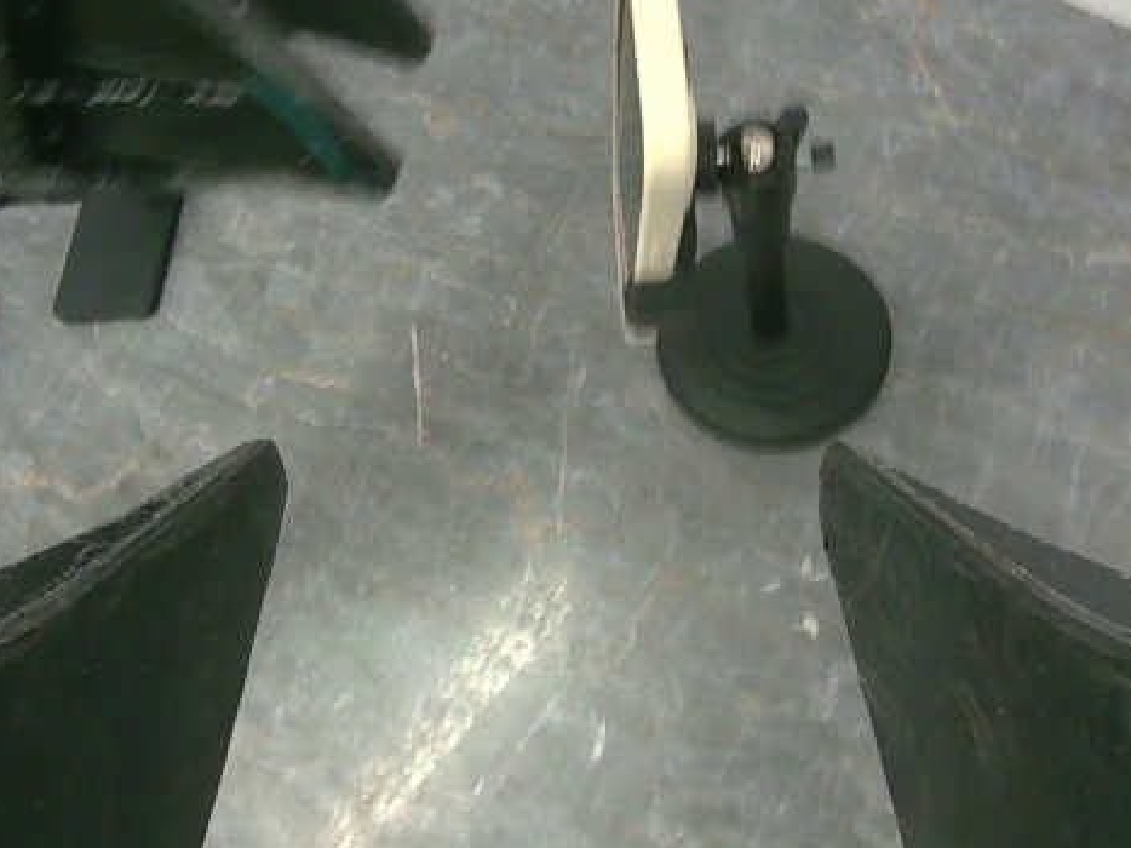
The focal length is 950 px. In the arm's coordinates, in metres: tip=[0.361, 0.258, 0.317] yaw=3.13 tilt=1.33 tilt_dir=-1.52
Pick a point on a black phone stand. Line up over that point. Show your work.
Black phone stand: at (773, 352)
Spot straight below the gripper: (714, 675)
Gap right in the picture ≈ 0.040 m
Gap up in the picture ≈ 0.143 m
Picture right, in the arm's axes = (cos(yaw), sin(yaw)) = (cos(3.13), sin(3.13)) = (-1.000, 0.012)
Picture up, in the arm's axes = (-sin(yaw), cos(yaw)) = (-0.012, -1.000)
Move = gap right · picture right + gap up · picture up = 0.040 · (-1.000, 0.012) + 0.143 · (-0.012, -1.000) = (-0.042, -0.143) m
Target = tip + move = (0.361, 0.258) + (-0.042, -0.143) = (0.319, 0.115) m
Length of the move = √((-0.042)² + (-0.143)²) = 0.149 m
Lined up already (within 0.02 m)? 0.149 ≥ 0.02, so no
